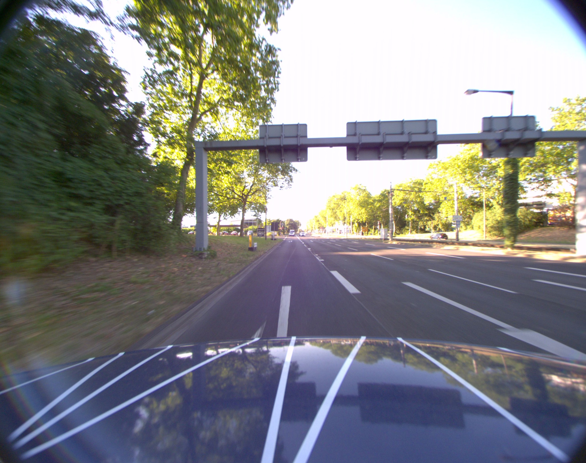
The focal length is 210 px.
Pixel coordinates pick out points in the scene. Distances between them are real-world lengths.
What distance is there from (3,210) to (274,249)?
1697 cm

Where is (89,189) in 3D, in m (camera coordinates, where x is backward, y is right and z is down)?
(-6.15, -6.11, -1.33)

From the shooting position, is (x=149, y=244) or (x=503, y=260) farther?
(x=503, y=260)

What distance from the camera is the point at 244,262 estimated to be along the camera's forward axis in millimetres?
10541

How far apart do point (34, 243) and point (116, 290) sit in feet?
5.73

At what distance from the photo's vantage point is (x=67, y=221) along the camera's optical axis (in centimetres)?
566

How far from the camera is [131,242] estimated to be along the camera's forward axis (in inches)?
285

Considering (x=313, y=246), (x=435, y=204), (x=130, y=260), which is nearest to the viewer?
(x=130, y=260)

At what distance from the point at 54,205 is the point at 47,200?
0.20m

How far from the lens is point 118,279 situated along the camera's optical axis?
5639 mm

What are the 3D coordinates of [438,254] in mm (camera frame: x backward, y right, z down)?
(-12394, 8667, 1229)

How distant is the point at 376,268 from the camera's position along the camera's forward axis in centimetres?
828

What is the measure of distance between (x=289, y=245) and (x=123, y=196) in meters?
19.0

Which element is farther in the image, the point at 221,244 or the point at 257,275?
the point at 221,244

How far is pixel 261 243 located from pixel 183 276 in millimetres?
18156

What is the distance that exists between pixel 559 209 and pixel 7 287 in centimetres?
6040

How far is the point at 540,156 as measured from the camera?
2860cm

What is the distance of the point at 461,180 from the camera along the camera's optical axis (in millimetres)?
43844

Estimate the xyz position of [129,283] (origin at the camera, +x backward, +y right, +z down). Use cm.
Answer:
(-549, -439, 133)

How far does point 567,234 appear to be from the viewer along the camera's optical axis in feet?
94.0

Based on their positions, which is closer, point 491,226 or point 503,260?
point 503,260

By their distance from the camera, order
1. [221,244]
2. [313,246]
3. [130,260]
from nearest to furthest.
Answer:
[130,260] < [221,244] < [313,246]

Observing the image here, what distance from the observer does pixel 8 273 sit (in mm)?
3921
